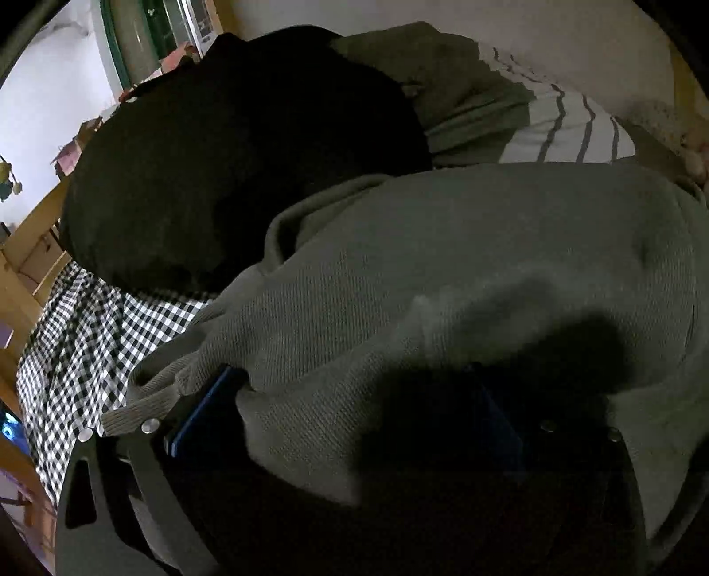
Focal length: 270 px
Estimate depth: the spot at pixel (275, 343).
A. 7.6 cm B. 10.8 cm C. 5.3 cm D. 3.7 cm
B. 10.8 cm
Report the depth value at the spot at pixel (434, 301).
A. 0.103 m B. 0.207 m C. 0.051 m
A. 0.103 m
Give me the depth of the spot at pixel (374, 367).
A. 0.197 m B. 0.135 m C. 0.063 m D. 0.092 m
D. 0.092 m
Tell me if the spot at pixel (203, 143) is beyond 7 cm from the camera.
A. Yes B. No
A. Yes
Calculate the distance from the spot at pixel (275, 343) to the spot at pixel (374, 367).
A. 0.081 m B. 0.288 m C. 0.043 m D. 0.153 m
C. 0.043 m
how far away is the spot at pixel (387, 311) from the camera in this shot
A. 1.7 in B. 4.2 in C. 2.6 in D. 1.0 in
B. 4.2 in
